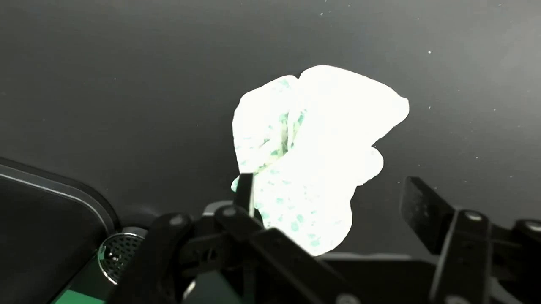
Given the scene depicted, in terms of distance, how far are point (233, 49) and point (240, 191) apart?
241mm

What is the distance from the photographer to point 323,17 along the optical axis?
1.056 ft

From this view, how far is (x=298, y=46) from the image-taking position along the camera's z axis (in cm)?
33.3

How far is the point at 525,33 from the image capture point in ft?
1.04

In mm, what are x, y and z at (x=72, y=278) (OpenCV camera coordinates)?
(-229, 144, 357)

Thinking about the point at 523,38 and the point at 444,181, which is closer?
the point at 523,38

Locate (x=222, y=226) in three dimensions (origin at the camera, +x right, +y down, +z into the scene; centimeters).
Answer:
(-1.7, 2.6, 10.9)

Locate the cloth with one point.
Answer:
[334, 123]

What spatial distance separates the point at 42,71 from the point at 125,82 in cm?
9.7

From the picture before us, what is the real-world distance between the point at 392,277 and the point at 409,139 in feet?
1.00

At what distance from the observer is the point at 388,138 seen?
361mm

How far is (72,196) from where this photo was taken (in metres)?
0.40

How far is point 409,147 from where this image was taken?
363mm

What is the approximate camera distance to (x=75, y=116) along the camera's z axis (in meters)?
0.37

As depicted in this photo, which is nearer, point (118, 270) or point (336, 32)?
point (336, 32)

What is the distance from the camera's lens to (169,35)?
1.105 feet

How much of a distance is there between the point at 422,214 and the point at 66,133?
1.330ft
